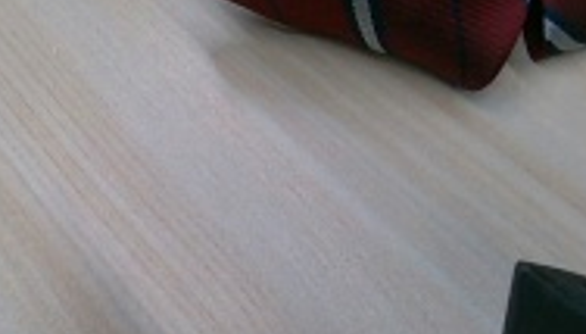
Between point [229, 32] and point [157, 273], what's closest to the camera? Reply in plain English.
In the comparison between point [229, 32] and point [157, 273], the closer to the camera is point [157, 273].
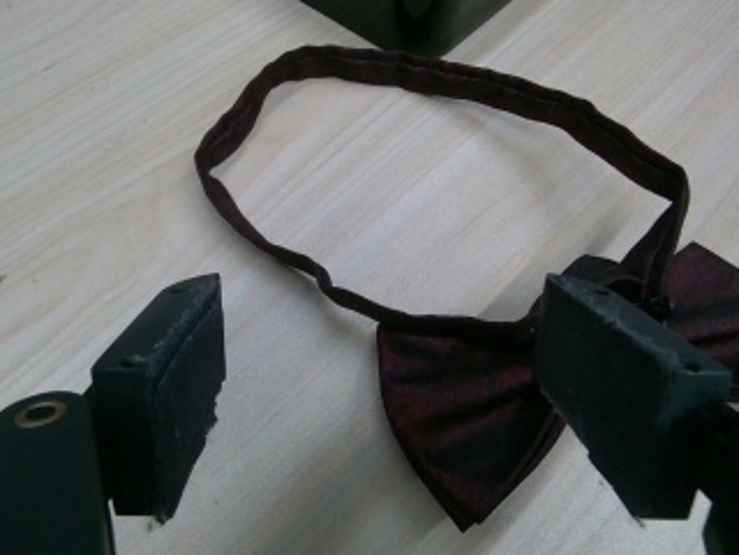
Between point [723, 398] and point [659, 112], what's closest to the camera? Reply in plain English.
In the comparison between point [723, 398] and point [659, 112], the closer to the camera is point [723, 398].
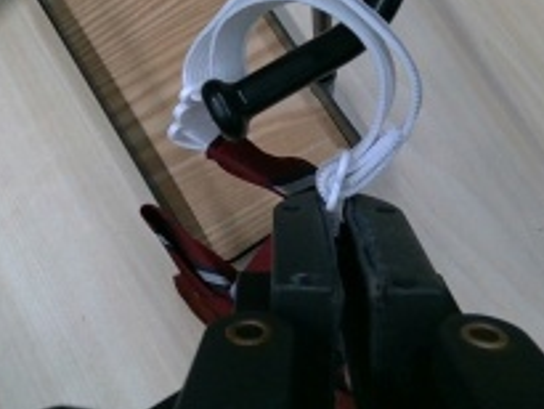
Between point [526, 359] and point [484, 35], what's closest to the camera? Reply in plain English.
In the comparison between point [526, 359] and point [484, 35], the closer to the camera is point [526, 359].
